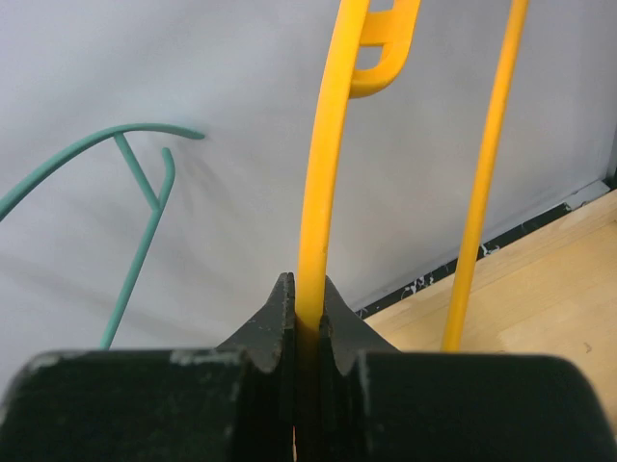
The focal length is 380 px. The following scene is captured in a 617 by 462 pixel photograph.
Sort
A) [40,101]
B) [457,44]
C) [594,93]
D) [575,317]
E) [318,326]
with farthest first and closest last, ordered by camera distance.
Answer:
[575,317]
[594,93]
[457,44]
[40,101]
[318,326]

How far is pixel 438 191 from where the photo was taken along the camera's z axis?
0.446 metres

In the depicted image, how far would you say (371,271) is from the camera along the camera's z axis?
21.22 inches

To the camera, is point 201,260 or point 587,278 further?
point 587,278

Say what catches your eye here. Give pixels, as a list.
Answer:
- yellow hanger (323,164)

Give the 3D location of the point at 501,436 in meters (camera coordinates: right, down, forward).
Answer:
(0.015, 0.016, 0.029)

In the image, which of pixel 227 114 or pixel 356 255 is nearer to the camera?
pixel 227 114

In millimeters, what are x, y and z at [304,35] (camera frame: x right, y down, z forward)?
(-6, -145, 271)

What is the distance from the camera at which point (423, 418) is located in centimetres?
3.1

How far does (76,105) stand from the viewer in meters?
0.261

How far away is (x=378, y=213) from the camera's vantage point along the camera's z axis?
17.52 inches

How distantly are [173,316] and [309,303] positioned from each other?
0.431m

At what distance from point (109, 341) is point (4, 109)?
17.0 centimetres

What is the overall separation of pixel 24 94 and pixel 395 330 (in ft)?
1.616

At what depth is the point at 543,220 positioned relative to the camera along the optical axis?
526 mm

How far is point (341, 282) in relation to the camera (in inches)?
21.11

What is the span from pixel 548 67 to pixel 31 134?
1.456 ft

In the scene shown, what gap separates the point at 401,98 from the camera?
33.5 centimetres
